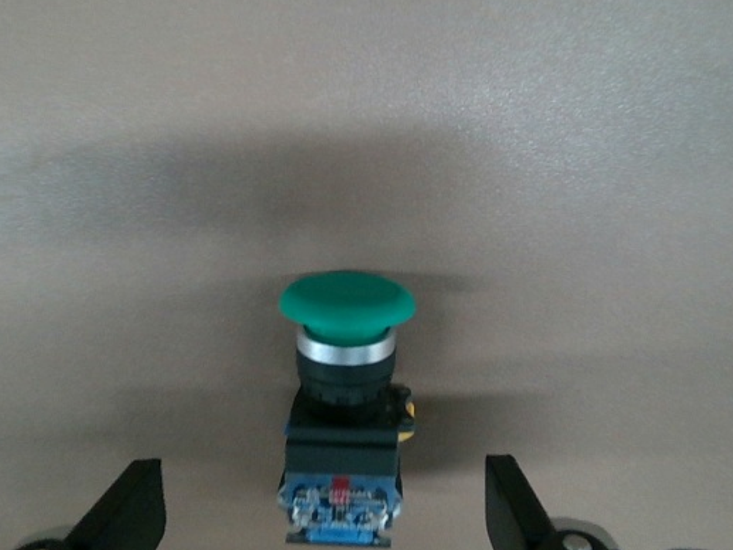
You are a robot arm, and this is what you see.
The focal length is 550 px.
In this picture, how far from the camera is the spot at (634, 104)?

About 155 millimeters

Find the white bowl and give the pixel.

There isn't a white bowl in this view.

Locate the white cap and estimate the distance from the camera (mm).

I don't see any white cap in this image.

Need depth of the spot at (292, 326) from the camera.

About 178 millimeters

